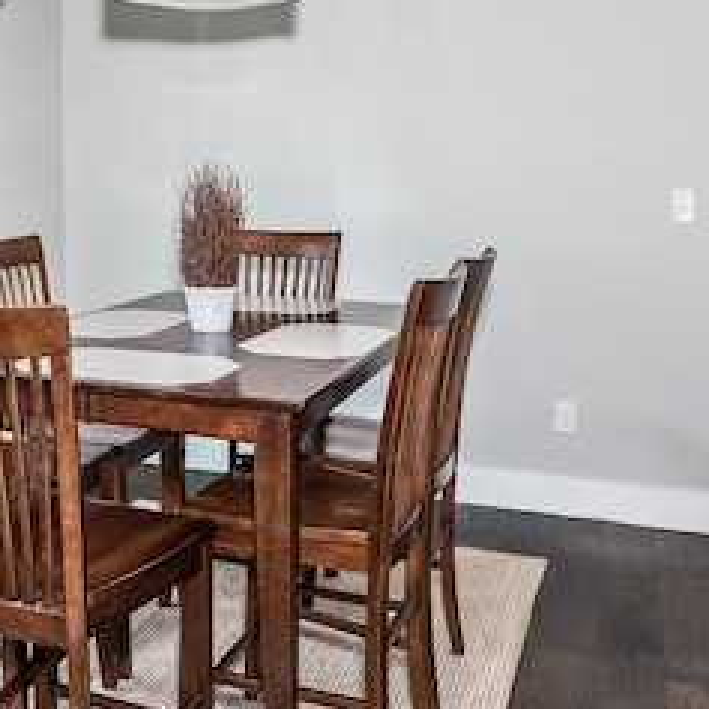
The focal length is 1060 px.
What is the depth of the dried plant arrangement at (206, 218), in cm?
281.2
